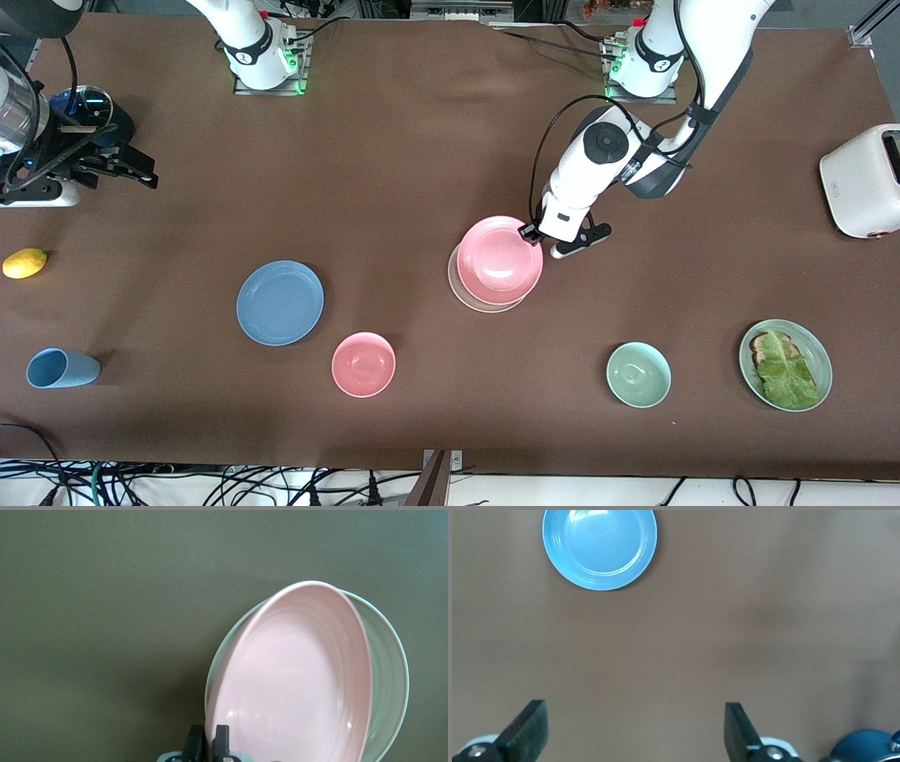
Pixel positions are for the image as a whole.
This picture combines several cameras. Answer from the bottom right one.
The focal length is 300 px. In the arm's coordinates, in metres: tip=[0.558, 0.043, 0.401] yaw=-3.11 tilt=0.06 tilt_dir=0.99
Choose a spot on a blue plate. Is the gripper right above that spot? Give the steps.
Blue plate: at (599, 531)
Where the gripper would land: (657, 596)
Offset right in the picture ≈ -0.102 m
Offset up in the picture ≈ 0.119 m
Picture right, in the arm's axes = (cos(yaw), sin(yaw)) = (cos(-3.11), sin(-3.11)) = (-1.000, -0.032)
Picture up, in the arm's axes = (-sin(yaw), cos(yaw)) = (0.032, -1.000)
Move = offset right × picture right + offset up × picture up = -0.102 × (-1.000, -0.032) + 0.119 × (0.032, -1.000) = (0.106, -0.116) m
Goal = tip + move = (0.558, 0.043) + (0.106, -0.116) = (0.664, -0.073) m
Distance to move = √(0.106² + (-0.116)²) = 0.157 m
Lined up (within 0.02 m)? 0.157 ≥ 0.02, so no
